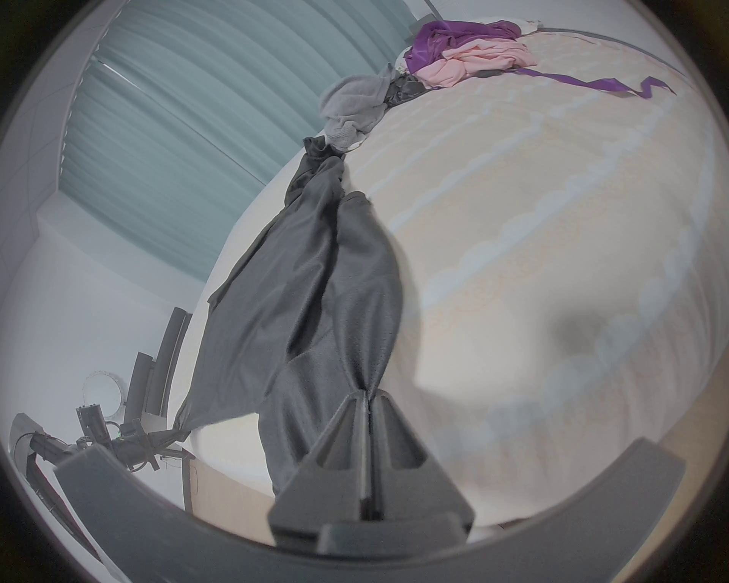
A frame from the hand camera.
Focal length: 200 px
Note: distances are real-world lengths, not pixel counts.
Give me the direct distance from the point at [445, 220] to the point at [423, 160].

around 10.0 centimeters

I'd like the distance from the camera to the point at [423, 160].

around 17.9 centimeters

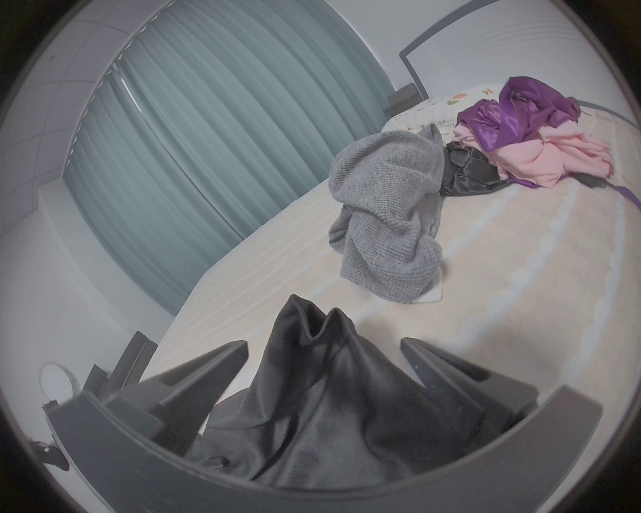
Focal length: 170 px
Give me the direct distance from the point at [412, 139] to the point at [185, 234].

around 182.2 centimeters

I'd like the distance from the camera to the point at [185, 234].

around 136.3 centimeters

